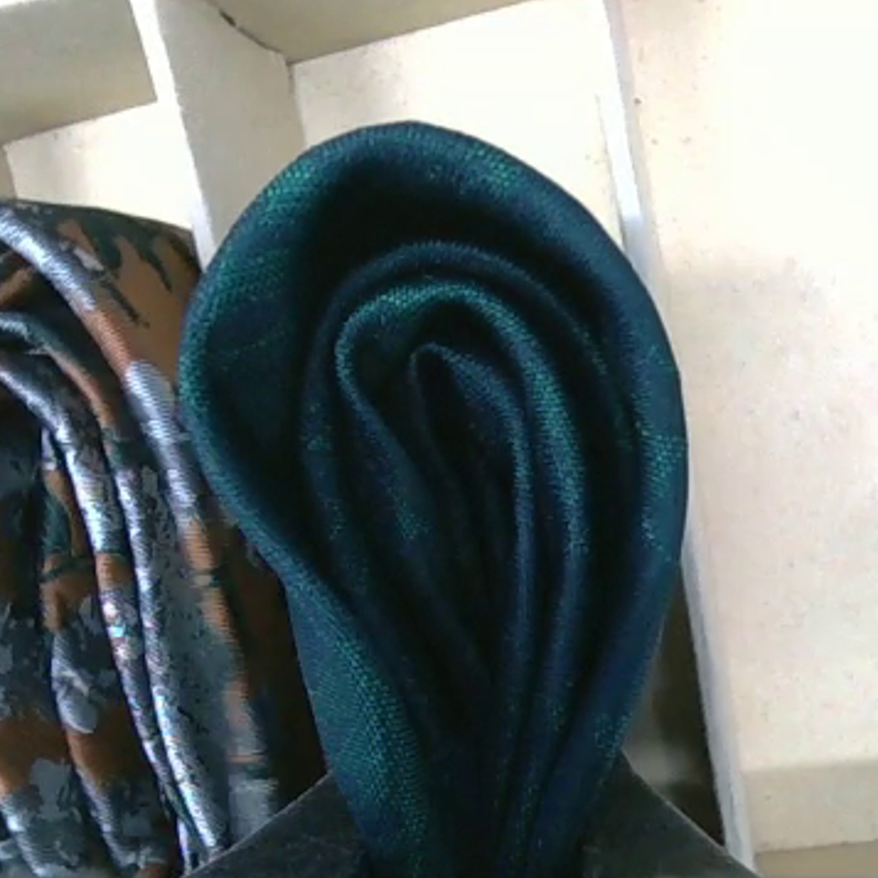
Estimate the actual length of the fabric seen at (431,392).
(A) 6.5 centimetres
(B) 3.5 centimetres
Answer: (A)
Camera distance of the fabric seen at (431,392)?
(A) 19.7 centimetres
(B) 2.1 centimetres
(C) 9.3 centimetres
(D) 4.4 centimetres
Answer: (C)
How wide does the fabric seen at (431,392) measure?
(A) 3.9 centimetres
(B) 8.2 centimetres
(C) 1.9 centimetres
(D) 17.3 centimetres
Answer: (A)
